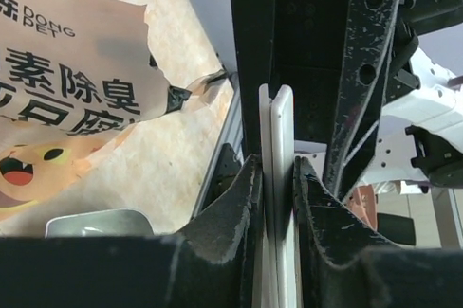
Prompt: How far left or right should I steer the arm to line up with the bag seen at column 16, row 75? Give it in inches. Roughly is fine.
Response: left: 5 inches

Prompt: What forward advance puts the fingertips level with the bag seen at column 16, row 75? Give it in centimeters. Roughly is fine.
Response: about 5 centimeters

